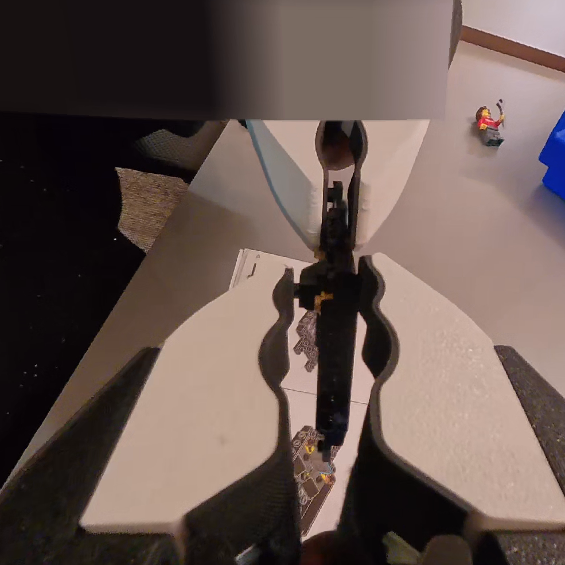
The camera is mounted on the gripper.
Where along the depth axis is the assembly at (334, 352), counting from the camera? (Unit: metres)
about 0.138 metres

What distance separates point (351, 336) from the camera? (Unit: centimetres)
about 13.9 centimetres

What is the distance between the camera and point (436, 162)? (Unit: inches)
about 15.5 inches

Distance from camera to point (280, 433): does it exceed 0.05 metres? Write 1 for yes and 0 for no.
1

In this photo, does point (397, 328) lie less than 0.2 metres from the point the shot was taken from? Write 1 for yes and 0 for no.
1

